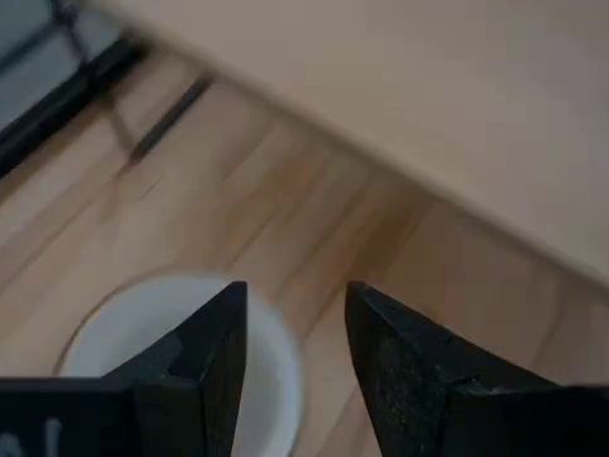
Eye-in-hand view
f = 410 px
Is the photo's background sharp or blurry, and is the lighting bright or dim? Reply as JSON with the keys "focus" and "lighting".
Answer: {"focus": "blurry", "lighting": "dim"}
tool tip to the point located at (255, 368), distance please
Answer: 163 mm
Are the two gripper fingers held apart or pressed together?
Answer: Held apart
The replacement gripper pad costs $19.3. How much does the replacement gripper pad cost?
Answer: $19.3
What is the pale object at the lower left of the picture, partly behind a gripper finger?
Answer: It is a round white object that looks like a plate.
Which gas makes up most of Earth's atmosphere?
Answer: Nitrogen
